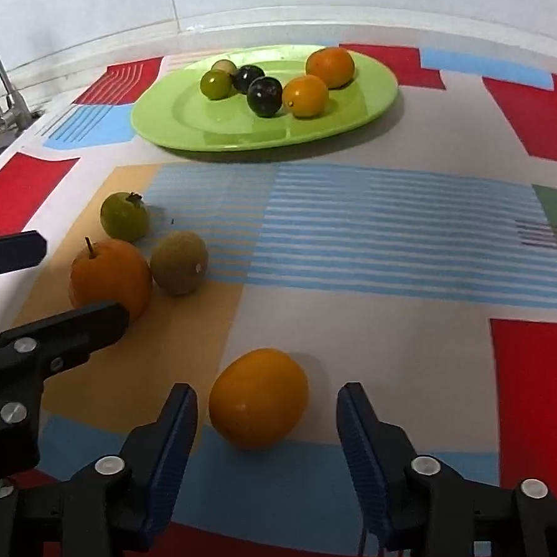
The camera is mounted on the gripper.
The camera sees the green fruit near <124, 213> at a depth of 7.5 inches.
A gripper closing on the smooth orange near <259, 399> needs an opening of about 1.3 inches.
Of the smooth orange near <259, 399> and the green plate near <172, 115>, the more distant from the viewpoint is the green plate.
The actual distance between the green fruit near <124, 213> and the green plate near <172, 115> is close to 5.4 inches.
